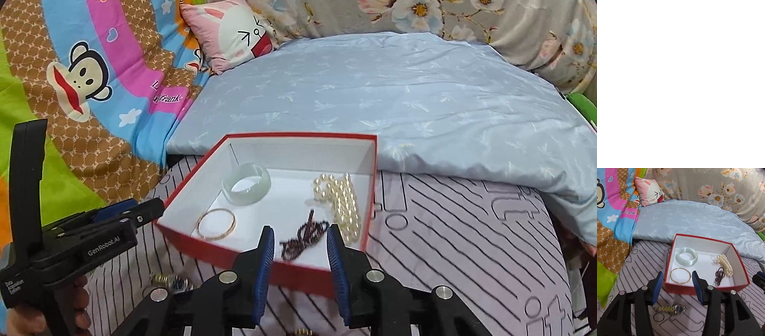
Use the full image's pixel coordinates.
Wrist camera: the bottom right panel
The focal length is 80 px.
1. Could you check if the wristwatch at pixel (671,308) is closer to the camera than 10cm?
No.
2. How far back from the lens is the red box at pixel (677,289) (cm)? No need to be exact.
The camera is 16cm from the red box at pixel (677,289).
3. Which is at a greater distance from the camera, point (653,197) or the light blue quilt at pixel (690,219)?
Point (653,197), I'd say.
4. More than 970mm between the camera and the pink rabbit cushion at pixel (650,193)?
No.
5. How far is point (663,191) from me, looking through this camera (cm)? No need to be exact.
Looks like 77cm.
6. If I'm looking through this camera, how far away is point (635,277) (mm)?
Around 195mm.
